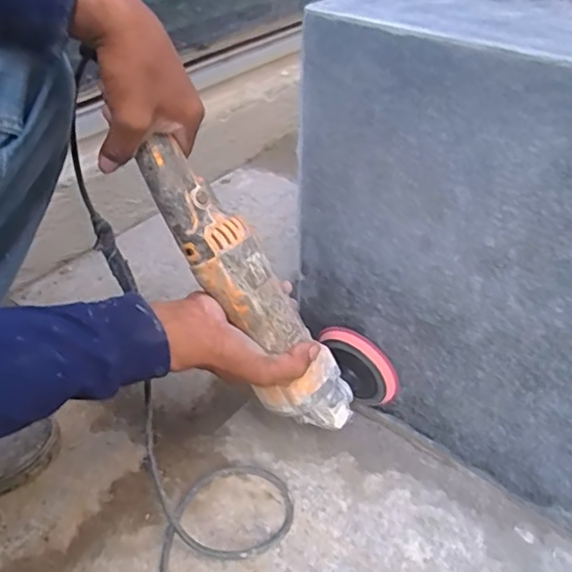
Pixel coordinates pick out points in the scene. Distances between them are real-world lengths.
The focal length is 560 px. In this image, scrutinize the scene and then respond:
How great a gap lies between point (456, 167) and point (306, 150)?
0.461 ft

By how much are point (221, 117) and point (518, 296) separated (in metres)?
0.709

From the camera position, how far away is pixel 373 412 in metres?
0.622

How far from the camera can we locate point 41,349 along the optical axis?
0.376 metres

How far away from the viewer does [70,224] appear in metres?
0.825

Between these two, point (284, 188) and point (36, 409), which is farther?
point (284, 188)

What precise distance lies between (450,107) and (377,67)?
0.063 metres

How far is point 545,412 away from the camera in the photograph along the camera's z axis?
1.548 ft

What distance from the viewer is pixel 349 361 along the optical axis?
22.69 inches

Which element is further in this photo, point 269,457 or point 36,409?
point 269,457

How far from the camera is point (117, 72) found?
1.321ft

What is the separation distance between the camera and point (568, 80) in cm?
34.2

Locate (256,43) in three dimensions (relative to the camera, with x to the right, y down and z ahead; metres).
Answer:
(-0.055, -0.451, 1.072)

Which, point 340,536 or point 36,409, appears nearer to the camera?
point 36,409

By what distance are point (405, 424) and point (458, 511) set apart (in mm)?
102

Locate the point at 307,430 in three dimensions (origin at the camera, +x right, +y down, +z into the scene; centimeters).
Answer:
(2.4, 16.3, 62.1)

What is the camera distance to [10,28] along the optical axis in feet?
1.258

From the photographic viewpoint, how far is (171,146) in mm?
457

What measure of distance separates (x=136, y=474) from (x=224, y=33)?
2.550 feet

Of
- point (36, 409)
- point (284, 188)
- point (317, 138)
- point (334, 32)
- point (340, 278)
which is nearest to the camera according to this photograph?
point (36, 409)

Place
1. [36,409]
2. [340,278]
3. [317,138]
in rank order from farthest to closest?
[340,278] → [317,138] → [36,409]

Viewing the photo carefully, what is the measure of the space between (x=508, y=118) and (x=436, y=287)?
154 mm

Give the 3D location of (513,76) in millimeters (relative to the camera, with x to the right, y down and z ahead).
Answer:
(143, -131, 363)
